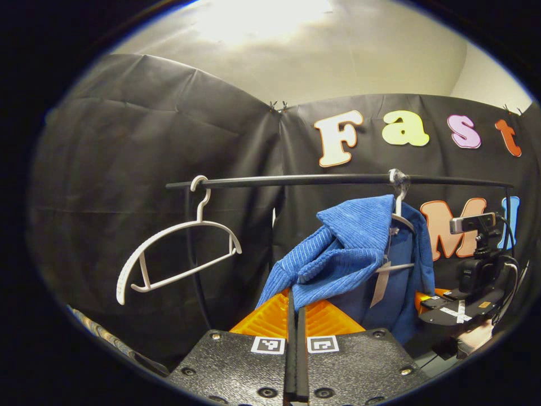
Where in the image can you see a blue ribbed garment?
[350, 256]

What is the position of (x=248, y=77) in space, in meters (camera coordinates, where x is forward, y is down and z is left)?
(0.981, -1.004, 0.197)

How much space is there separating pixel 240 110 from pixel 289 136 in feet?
1.112

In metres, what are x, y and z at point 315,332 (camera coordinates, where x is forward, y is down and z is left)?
(0.073, 0.082, -0.022)

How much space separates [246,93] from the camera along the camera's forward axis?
795 millimetres

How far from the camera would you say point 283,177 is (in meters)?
0.275

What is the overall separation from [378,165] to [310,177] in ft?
1.853

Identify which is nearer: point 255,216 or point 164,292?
point 164,292

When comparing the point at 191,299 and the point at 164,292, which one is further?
the point at 191,299

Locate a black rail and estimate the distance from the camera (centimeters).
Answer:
(330, 180), 26.2 centimeters

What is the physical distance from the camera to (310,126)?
0.892m

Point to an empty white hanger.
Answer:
(178, 248)

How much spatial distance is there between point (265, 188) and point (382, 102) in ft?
2.584

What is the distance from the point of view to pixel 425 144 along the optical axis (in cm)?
51.1

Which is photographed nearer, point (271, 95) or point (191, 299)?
point (191, 299)

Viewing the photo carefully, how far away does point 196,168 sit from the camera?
1.932 feet

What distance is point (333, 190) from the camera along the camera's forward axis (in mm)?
787

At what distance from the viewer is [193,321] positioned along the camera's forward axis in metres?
0.502

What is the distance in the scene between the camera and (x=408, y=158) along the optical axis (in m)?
0.562

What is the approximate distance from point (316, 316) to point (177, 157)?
2.002 ft
